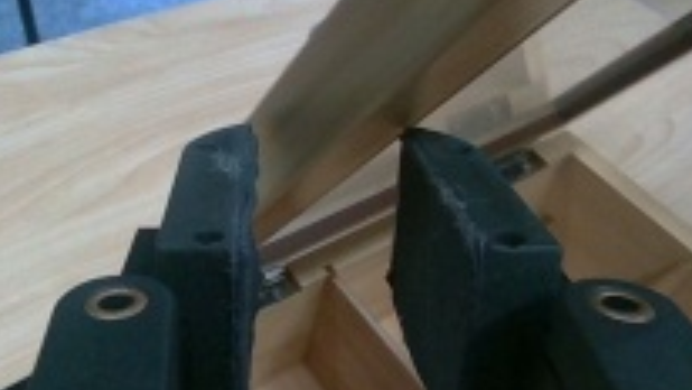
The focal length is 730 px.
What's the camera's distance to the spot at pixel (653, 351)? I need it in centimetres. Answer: 6.8
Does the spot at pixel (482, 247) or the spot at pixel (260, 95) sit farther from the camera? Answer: spot at pixel (260, 95)
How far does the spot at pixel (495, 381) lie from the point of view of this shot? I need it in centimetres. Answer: 8.1
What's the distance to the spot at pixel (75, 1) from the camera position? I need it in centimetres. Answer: 146.7
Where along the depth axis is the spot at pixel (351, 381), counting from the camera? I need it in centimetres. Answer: 29.1
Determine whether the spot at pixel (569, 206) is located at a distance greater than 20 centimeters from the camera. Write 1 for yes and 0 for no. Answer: 1
